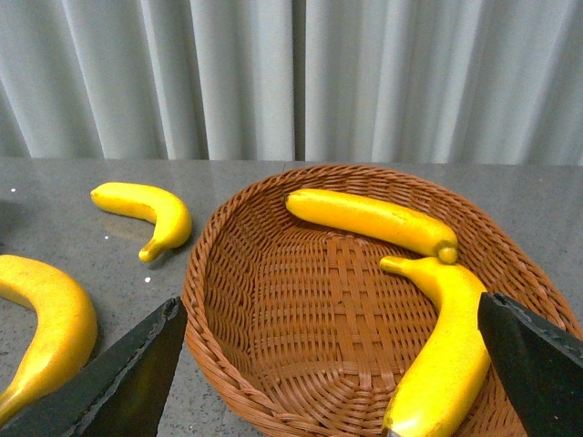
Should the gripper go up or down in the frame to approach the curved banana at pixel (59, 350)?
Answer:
down
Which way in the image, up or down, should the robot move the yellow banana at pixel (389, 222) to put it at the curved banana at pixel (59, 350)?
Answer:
down
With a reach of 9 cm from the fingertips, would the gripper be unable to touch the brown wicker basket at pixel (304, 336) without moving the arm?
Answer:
yes
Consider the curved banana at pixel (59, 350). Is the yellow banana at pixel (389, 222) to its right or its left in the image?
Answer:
right
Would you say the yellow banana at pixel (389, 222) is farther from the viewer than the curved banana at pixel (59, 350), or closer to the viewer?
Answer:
farther
